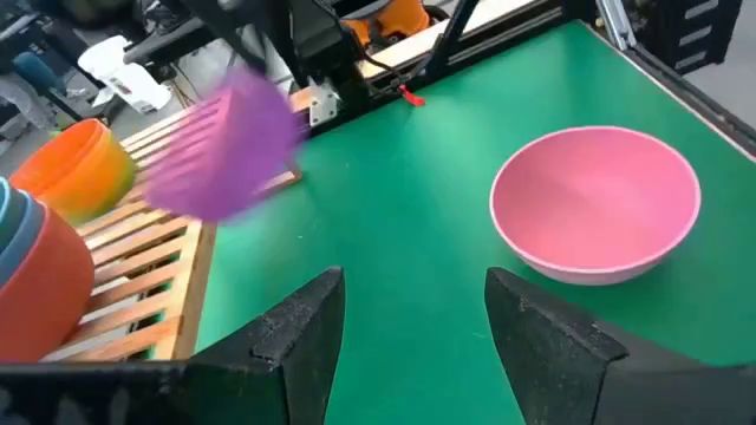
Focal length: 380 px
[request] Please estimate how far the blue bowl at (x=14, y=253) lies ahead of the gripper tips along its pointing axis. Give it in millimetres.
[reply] approximately 123 millimeters
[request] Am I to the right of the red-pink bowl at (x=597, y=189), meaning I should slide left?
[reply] no
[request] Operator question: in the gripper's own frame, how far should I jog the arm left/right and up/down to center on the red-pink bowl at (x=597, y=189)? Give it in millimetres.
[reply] right by 196 millimeters, down by 45 millimeters
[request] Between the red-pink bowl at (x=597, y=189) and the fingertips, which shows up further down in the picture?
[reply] the fingertips
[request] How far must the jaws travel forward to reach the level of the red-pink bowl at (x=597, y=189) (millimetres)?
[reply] approximately 256 millimeters
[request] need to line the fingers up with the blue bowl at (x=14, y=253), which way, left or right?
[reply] left
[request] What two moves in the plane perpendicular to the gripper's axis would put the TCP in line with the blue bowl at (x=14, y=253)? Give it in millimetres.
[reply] left by 246 millimeters, down by 50 millimeters
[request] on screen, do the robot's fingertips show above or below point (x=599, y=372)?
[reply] above
